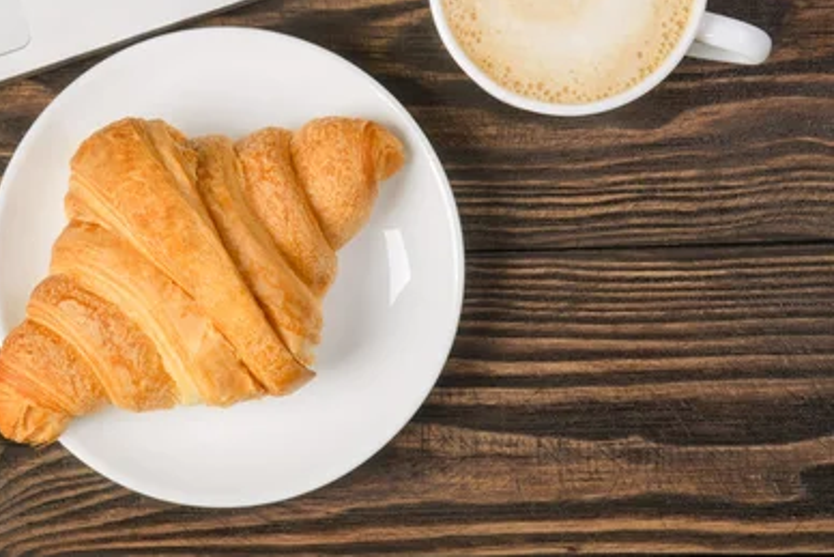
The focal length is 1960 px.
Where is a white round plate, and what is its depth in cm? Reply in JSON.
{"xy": [357, 308], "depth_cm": 63.3}
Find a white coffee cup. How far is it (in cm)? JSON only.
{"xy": [691, 41], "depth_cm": 60.6}
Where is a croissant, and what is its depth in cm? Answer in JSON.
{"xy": [190, 269], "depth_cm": 59.7}
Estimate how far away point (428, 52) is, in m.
0.657
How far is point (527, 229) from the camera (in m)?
0.653
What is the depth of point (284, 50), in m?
0.632
